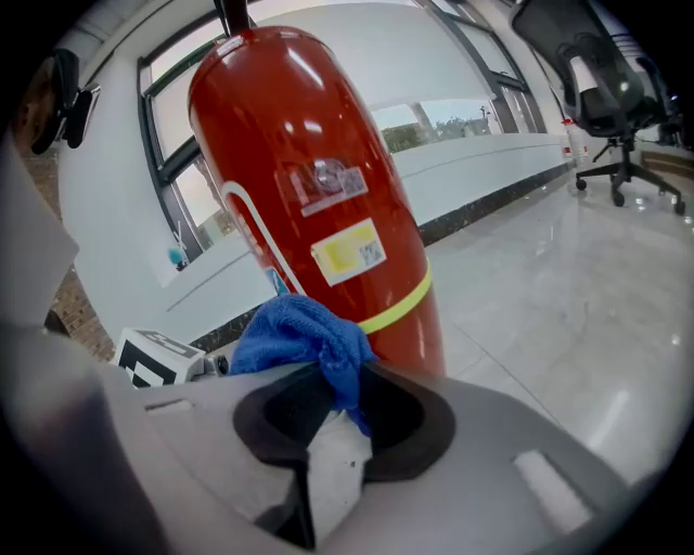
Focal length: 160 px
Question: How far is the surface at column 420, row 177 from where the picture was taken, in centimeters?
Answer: approximately 54.1 cm

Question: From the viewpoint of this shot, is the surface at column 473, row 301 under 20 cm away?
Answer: no

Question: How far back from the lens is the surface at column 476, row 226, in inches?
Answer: approximately 23.3 in

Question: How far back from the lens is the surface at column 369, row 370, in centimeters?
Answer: approximately 8.5 cm

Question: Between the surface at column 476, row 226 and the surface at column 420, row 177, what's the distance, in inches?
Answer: approximately 13.0 in

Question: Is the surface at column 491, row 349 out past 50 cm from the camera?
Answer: no

